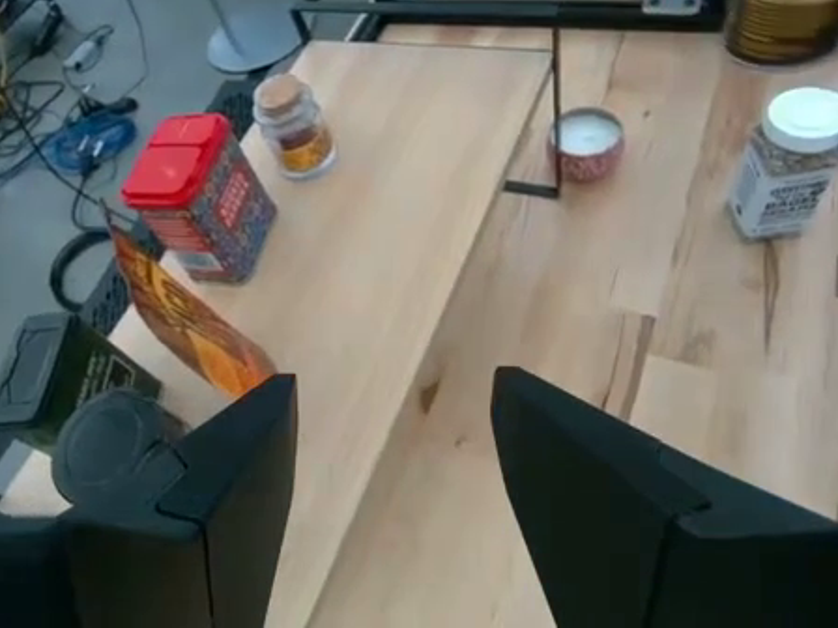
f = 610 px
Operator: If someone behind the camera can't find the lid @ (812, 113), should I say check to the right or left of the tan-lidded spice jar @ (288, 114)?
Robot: right
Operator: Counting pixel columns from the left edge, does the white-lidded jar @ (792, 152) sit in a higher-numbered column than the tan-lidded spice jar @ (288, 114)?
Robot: yes
